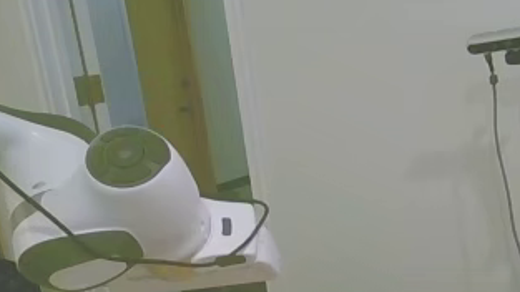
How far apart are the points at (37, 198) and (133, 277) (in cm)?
18.1
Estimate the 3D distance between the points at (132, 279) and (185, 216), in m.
0.173
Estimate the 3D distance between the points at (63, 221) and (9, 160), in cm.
10.6
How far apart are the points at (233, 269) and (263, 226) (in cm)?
6.0
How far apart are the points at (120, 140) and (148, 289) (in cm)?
24.4
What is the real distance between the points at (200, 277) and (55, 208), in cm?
21.4
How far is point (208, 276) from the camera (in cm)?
74.3
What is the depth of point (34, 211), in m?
0.581
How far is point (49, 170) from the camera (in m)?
0.604
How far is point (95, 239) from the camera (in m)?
0.575
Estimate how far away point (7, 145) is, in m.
0.613
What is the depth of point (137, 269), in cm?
71.7
